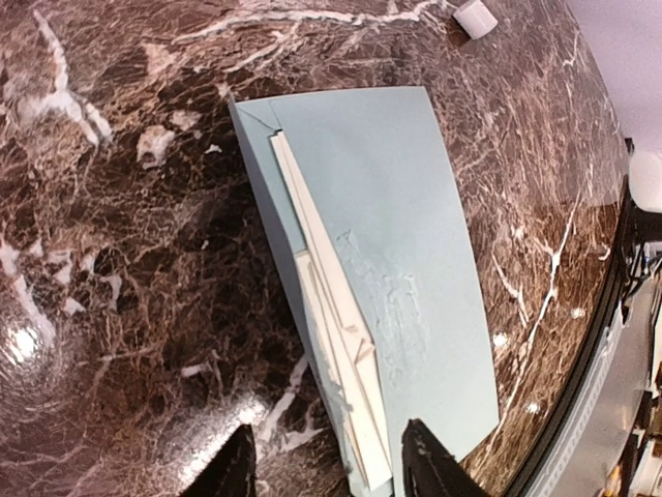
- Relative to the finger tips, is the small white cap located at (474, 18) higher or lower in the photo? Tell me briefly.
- The small white cap located at (474, 18) is higher in the photo.
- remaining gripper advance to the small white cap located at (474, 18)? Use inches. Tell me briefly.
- The small white cap located at (474, 18) is 6.8 inches ahead.
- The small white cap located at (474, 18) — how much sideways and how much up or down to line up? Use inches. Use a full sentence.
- 3.9 inches to the right and 6.0 inches up should do it.
